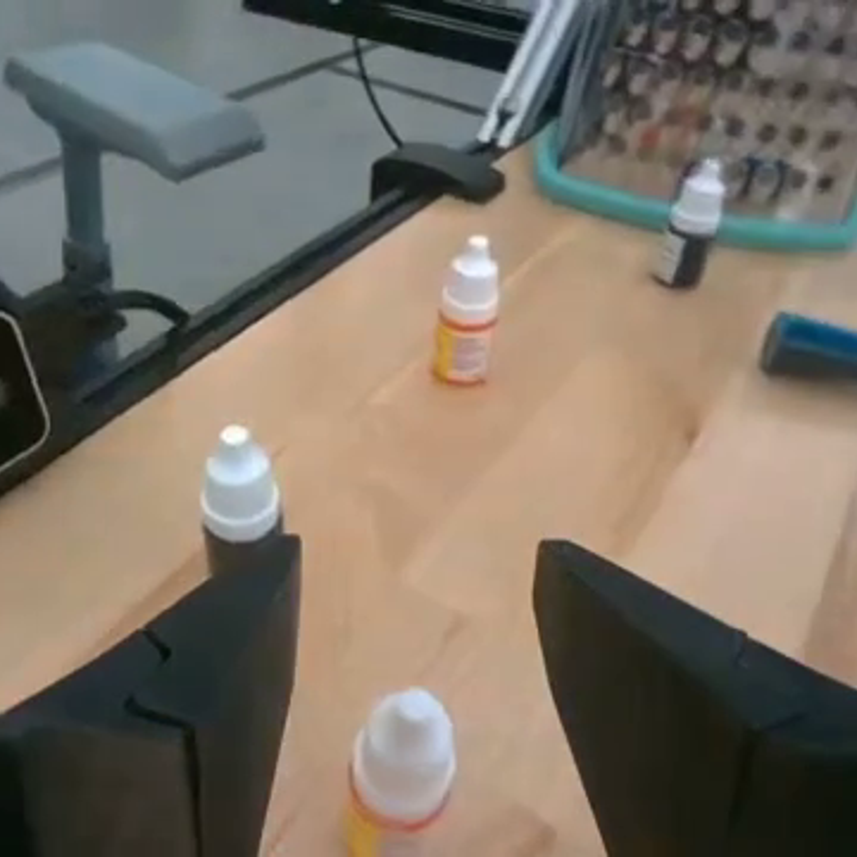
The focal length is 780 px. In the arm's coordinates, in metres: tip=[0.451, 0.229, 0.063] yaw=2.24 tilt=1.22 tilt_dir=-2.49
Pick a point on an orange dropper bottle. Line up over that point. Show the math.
Orange dropper bottle: at (403, 767)
Where the gripper would land: (418, 669)
Offset right in the image ≈ -0.003 m
Offset up in the image ≈ -0.012 m
Image right, in the arm's axes = (cos(yaw), sin(yaw)) = (cos(2.24), sin(2.24)) = (-0.620, 0.784)
Image up, in the arm's axes = (-sin(yaw), cos(yaw)) = (-0.784, -0.620)
Move = offset right * image right + offset up * image up = -0.003 * (-0.620, 0.784) + (-0.012) * (-0.784, -0.620) = (0.011, 0.005) m
Target = tip + move = (0.451, 0.229) + (0.011, 0.005) = (0.462, 0.234) m
Distance to move = sqrt(0.011^2 + 0.005^2) = 0.012 m
Already lined up (within 0.02 m)? 0.012 < 0.02, so yes
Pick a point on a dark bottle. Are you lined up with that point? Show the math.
Dark bottle: at (236, 498)
Where the gripper would land: (418, 669)
Offset right in the image ≈ -0.036 m
Offset up in the image ≈ 0.048 m
Image right, in the arm's axes = (cos(yaw), sin(yaw)) = (cos(2.24), sin(2.24)) = (-0.620, 0.784)
Image up, in the arm's axes = (-sin(yaw), cos(yaw)) = (-0.784, -0.620)
Move = offset right * image right + offset up * image up = -0.036 * (-0.620, 0.784) + 0.048 * (-0.784, -0.620) = (-0.015, -0.058) m
Target = tip + move = (0.451, 0.229) + (-0.015, -0.058) = (0.436, 0.171) m
Distance to move = sqrt((-0.015)^2 + (-0.058)^2) = 0.060 m
Lined up (within 0.02 m)? 0.060 >= 0.02, so no
